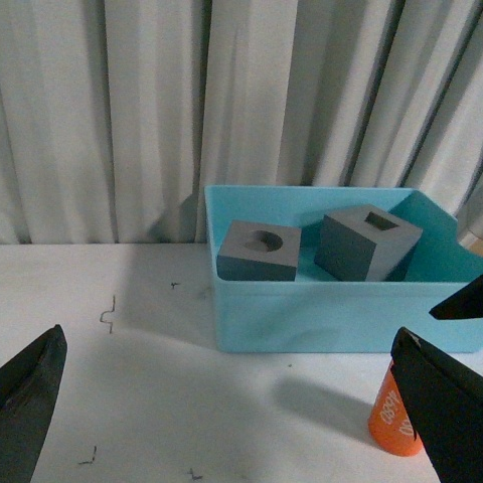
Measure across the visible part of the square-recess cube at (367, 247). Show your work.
Physical span ≈ 12.1 cm
Edges: (321, 229), (408, 263)
Span in the image = √((408 - 321)² + (263 - 229)²) = 93 px
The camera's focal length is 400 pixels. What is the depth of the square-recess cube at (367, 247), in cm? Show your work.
Depth = focal length · physical span / span in the image = 400 · 12.1 / 93 = 52.0 cm
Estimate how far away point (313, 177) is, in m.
0.596
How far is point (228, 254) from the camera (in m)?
0.456
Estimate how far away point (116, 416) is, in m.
0.375
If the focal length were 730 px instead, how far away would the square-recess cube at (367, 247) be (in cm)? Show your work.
Depth = focal length · physical span / span in the image = 730 · 12.1 / 93 = 95.0 cm
